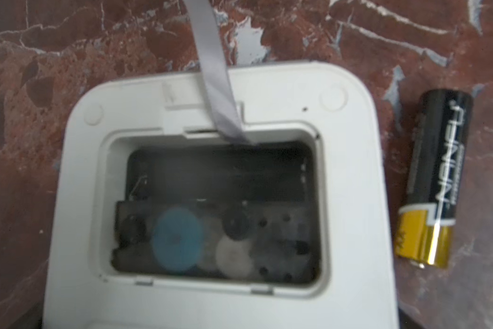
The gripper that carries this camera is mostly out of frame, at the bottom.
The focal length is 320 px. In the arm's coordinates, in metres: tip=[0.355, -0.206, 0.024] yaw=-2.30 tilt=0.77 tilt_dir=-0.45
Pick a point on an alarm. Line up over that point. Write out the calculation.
Alarm: at (220, 326)
Where the gripper would land: (210, 316)
Offset right in the picture ≈ 0.009 m
Offset up in the picture ≈ 0.004 m
Picture right, in the arm's axes = (cos(yaw), sin(yaw)) = (cos(-2.30), sin(-2.30)) = (-0.666, -0.746)
Picture up, in the arm's axes = (-sin(yaw), cos(yaw)) = (0.746, -0.666)
Move = offset right × picture right + offset up × picture up = 0.009 × (-0.666, -0.746) + 0.004 × (0.746, -0.666) = (-0.003, -0.009) m
Goal = tip + move = (0.355, -0.206) + (-0.003, -0.009) = (0.352, -0.215) m
Distance to move = √((-0.003)² + (-0.009)²) = 0.009 m
Lined up before the move (within 0.02 m)? 0.009 < 0.02, so yes
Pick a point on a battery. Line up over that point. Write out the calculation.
Battery: at (438, 173)
Where the gripper would land: (210, 316)
Offset right in the picture ≈ 0.066 m
Offset up in the picture ≈ 0.037 m
Picture right, in the arm's axes = (cos(yaw), sin(yaw)) = (cos(-2.30), sin(-2.30)) = (-0.666, -0.746)
Picture up, in the arm's axes = (-sin(yaw), cos(yaw)) = (0.746, -0.666)
Move = offset right × picture right + offset up × picture up = 0.066 × (-0.666, -0.746) + 0.037 × (0.746, -0.666) = (-0.016, -0.074) m
Goal = tip + move = (0.355, -0.206) + (-0.016, -0.074) = (0.339, -0.280) m
Distance to move = √((-0.016)² + (-0.074)²) = 0.076 m
Lined up before the move (within 0.02 m)? 0.076 ≥ 0.02, so no
